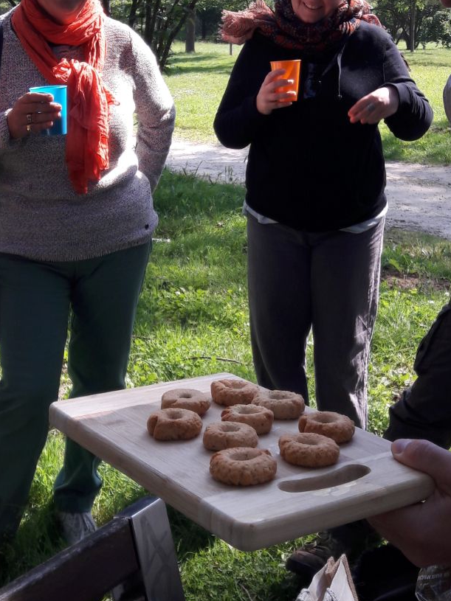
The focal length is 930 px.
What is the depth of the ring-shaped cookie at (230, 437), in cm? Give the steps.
Edges: (202, 440), (256, 433)
Real span: about 11.9 cm
Span in pixels = sqrt((256 - 202)^2 + (440 - 433)^2) = 54 px
Distance = focal length * real span / span in pixels = 930 * 11.9 / 54 = 204.9 cm
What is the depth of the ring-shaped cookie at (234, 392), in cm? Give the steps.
Edges: (210, 394), (258, 388)
Real span: about 12.3 cm
Span in pixels = sqrt((258 - 210)^2 + (394 - 388)^2) = 48 px
Distance = focal length * real span / span in pixels = 930 * 12.3 / 48 = 238.3 cm
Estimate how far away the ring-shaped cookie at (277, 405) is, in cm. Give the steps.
Edges: (253, 401), (305, 408)
Real span: about 13.0 cm
Span in pixels = sqrt((305 - 253)^2 + (408 - 401)^2) = 52 px
Distance = focal length * real span / span in pixels = 930 * 13.0 / 52 = 232.5 cm
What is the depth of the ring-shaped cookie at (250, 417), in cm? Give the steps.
Edges: (222, 410), (271, 429)
Real span: about 12.3 cm
Span in pixels = sqrt((271 - 222)^2 + (429 - 410)^2) = 53 px
Distance = focal length * real span / span in pixels = 930 * 12.3 / 53 = 215.8 cm
